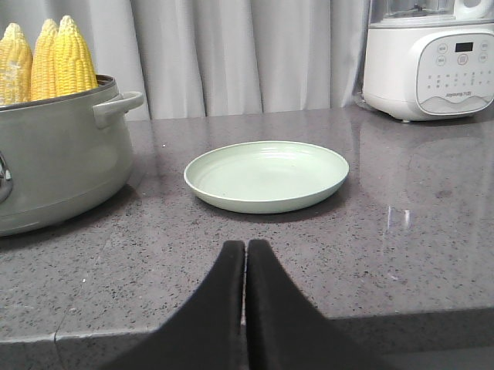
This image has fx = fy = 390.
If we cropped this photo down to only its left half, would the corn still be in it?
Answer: yes
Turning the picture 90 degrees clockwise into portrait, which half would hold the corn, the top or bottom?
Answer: top
